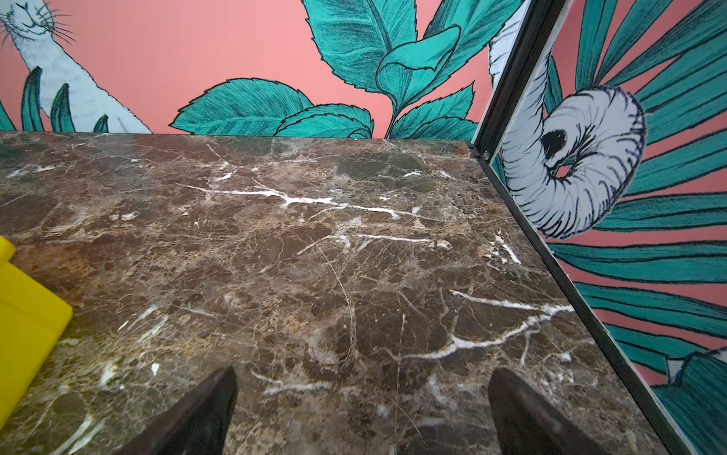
With the point at (479, 430) as zero, what's the depth of the point at (599, 178)? Roughly is fine.

Roughly 116 millimetres.

Tell me how far it is between the point at (599, 178) and the point at (274, 322). Roughly is fine.

Roughly 376 millimetres.

Tell me the distance between the camera and the point at (97, 391). Roughly is fine.

Roughly 172 millimetres.

